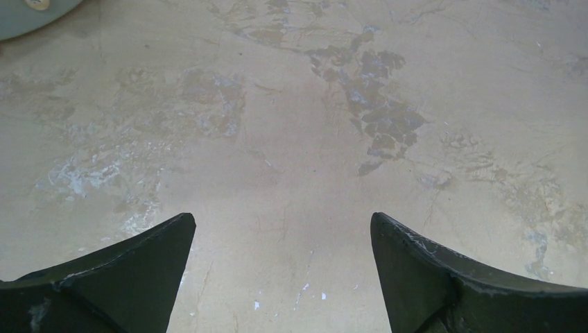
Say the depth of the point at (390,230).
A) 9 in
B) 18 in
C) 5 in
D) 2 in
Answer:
C)
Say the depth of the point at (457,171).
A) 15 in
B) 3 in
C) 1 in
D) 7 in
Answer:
A)
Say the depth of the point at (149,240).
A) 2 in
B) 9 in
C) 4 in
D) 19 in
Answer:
C)
